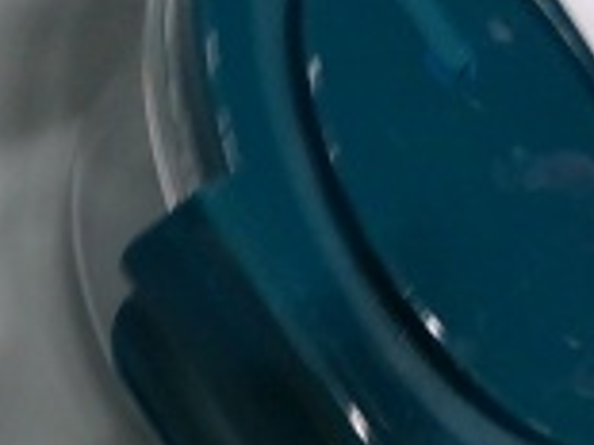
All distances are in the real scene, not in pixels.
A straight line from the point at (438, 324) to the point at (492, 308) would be 1.6 cm long.
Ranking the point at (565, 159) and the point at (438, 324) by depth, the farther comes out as the point at (565, 159).
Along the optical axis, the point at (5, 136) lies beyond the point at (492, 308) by 3.1 cm.
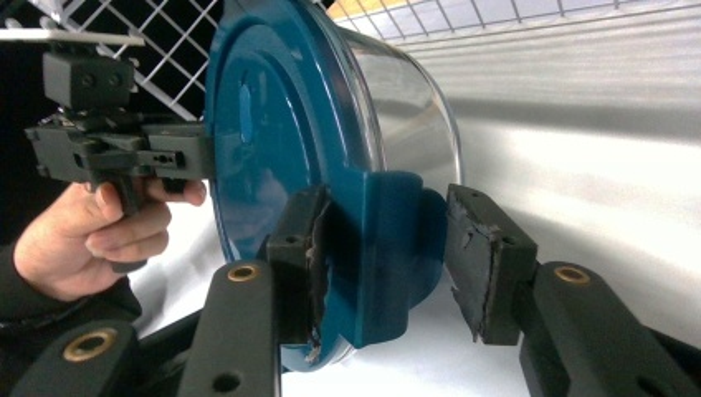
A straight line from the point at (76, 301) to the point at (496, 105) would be 34.4 cm long.
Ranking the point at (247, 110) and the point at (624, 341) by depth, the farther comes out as the point at (247, 110).
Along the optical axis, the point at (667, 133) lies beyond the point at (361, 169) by 4.7 cm.
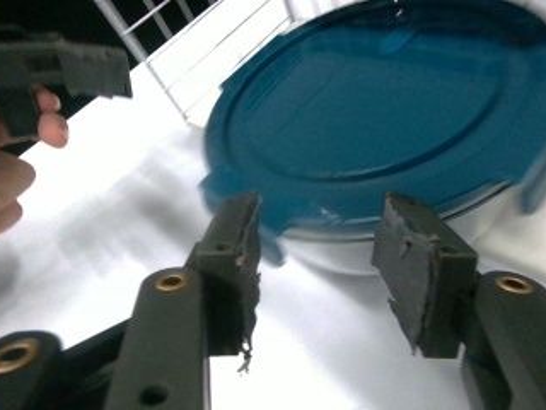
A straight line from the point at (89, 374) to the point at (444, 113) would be 15.0 cm long.
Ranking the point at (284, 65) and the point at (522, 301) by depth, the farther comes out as the point at (284, 65).
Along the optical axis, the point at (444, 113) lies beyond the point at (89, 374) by 9.0 cm.
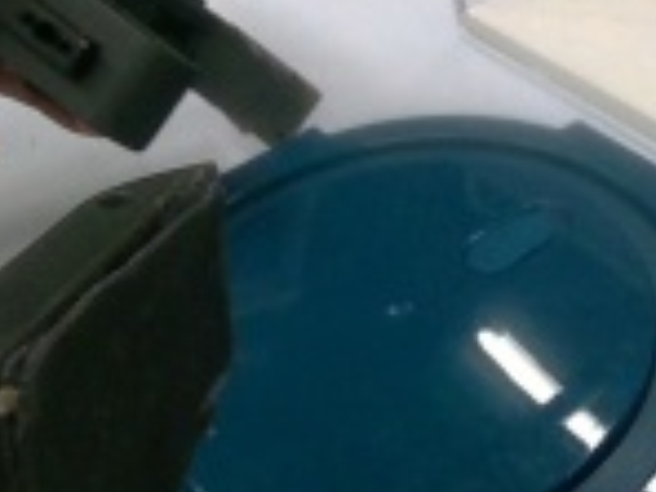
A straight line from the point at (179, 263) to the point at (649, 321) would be 12.6 cm long.
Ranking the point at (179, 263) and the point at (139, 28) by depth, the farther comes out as the point at (139, 28).
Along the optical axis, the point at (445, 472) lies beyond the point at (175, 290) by 8.6 cm.
